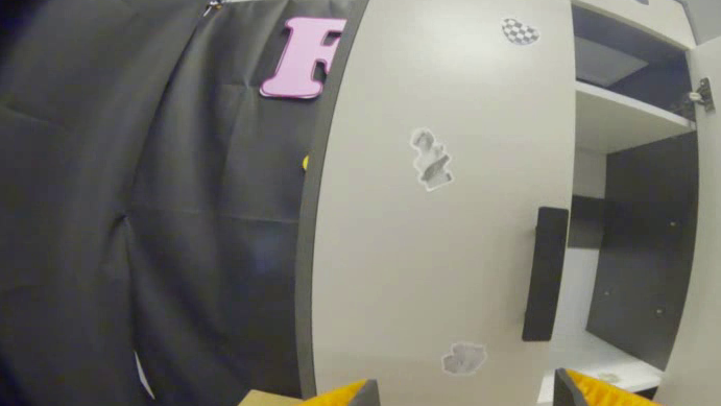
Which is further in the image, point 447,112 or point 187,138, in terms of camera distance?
point 187,138

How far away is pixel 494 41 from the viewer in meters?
0.320

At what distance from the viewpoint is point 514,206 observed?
0.316 meters

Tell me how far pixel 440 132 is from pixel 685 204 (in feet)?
1.319

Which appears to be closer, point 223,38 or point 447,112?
point 447,112

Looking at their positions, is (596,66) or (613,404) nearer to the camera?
(613,404)

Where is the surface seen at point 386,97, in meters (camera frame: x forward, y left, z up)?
(0.326, -0.022, 0.121)

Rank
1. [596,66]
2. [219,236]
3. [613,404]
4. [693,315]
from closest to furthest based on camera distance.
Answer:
[613,404], [693,315], [596,66], [219,236]

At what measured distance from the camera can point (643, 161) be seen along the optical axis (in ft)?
1.400

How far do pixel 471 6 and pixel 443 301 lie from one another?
0.387 metres

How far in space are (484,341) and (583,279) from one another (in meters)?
0.404

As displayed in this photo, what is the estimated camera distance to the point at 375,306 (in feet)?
1.068

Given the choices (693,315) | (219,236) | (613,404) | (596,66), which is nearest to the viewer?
(613,404)

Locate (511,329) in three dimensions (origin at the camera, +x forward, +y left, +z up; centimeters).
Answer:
(31.4, -15.8, -16.0)

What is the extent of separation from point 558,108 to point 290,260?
724 millimetres

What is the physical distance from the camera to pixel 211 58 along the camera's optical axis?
2.857ft

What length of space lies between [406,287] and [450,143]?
0.560 ft

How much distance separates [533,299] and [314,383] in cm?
26.8

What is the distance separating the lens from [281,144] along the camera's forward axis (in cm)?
85.7

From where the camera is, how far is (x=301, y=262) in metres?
0.333

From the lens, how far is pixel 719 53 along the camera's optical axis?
21.5 cm

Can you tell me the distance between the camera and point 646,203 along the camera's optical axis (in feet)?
1.359

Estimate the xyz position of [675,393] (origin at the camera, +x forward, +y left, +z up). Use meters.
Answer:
(0.247, -0.438, -0.341)
